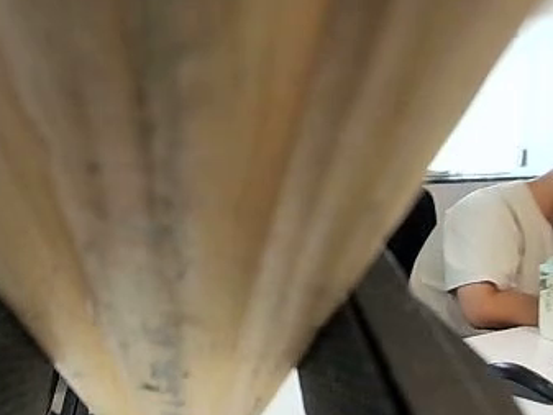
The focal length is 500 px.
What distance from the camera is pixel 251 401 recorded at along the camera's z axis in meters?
0.087

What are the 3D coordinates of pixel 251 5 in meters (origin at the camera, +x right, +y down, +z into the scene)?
(-0.002, -0.017, 0.042)

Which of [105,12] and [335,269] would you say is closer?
[105,12]

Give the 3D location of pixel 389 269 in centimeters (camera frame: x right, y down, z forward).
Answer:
(1.6, 0.9, 7.4)

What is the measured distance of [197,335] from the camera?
69 millimetres

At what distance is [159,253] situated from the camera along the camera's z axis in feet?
0.195

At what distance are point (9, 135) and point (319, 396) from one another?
5.7 cm

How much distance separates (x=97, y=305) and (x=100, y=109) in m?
0.030

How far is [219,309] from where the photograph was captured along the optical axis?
6.6cm

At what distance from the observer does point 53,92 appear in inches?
1.74

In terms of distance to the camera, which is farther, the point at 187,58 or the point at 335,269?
the point at 335,269

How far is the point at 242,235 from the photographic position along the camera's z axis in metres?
0.060

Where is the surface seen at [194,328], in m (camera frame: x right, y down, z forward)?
(-0.011, 0.017, 0.068)

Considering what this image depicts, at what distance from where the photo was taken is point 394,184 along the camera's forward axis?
60 mm

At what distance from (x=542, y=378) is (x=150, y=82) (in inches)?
34.71

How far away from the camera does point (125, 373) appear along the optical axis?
0.245 ft

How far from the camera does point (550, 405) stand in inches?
30.00

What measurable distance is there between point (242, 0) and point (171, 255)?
0.102 ft
